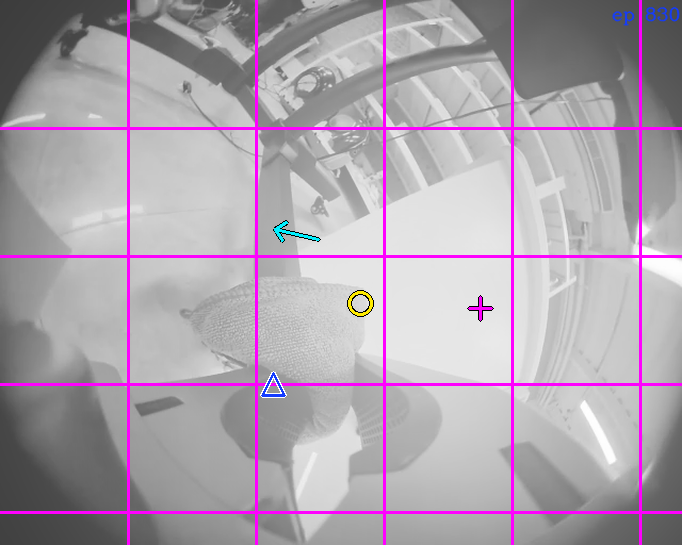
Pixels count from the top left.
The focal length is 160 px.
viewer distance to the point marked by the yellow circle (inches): 3.4
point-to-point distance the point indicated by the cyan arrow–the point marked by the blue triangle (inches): 6.7
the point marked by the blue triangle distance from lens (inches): 2.0
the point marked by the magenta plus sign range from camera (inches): 7.0
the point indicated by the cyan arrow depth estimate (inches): 7.2
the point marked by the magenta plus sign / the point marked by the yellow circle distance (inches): 8.1
